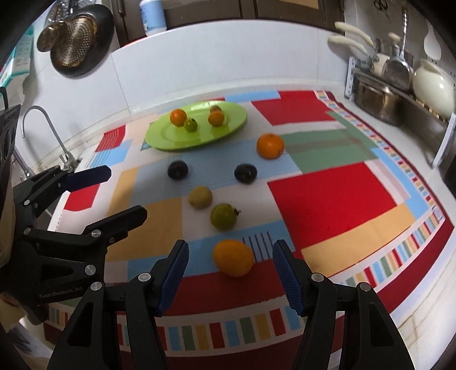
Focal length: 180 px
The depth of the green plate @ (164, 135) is 0.333 meters.
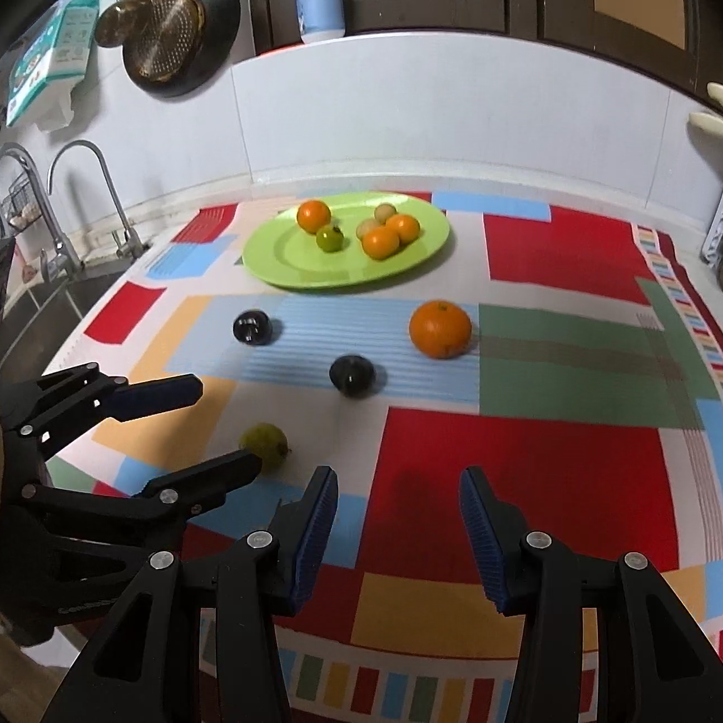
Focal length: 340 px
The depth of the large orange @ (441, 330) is 0.213 meters.
